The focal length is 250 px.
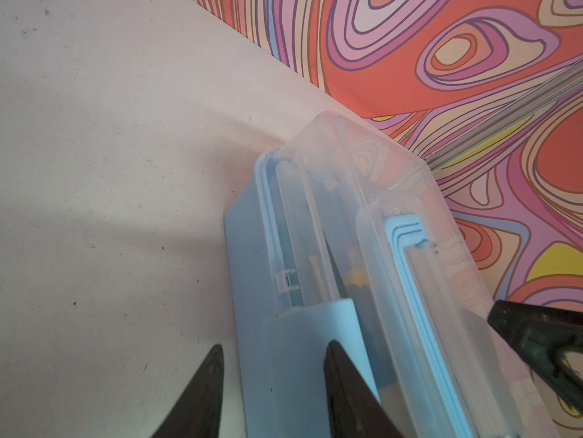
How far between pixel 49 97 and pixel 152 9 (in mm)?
181

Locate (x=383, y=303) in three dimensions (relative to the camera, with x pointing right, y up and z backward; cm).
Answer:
(3.9, -3.3, -11.0)

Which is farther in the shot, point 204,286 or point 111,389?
point 204,286

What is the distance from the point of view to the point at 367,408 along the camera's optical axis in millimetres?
67

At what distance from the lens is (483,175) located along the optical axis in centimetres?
68.4

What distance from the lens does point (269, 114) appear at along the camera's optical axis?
339 millimetres

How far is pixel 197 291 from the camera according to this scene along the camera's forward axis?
18.3cm

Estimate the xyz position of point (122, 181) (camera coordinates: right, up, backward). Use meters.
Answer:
(-0.127, 0.026, -0.179)

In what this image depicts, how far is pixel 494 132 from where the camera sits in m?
0.679

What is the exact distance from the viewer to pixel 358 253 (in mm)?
120

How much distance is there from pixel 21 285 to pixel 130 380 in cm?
7.6

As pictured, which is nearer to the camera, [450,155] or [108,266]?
[108,266]

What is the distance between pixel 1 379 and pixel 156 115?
7.70 inches

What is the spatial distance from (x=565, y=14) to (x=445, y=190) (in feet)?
1.248

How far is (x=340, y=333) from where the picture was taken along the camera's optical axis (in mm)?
103

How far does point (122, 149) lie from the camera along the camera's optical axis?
0.618 ft

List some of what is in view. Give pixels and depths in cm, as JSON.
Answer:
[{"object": "light-blue latch", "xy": [312, 326], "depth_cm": 10.8}]

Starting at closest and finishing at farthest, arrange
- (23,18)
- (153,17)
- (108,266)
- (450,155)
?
1. (108,266)
2. (23,18)
3. (153,17)
4. (450,155)
